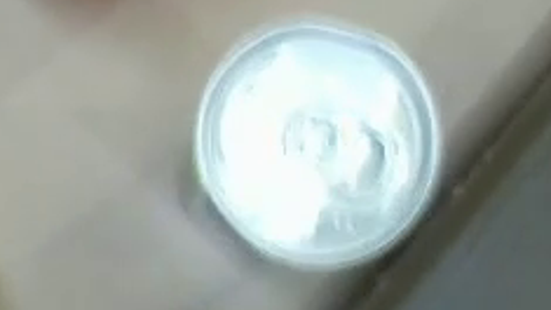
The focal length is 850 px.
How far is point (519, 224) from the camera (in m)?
0.300
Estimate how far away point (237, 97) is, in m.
0.171
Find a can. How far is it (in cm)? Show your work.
Position in the image: (317, 125)
Edges: (317, 22), (317, 268)
Apparent size = 268 − 22 = 246 px
Actual size ≈ 5.1 cm
Distance = focal length × actual size / apparent size = 850 × 5.1 / 246 = 17.6 cm
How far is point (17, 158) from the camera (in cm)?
27.3
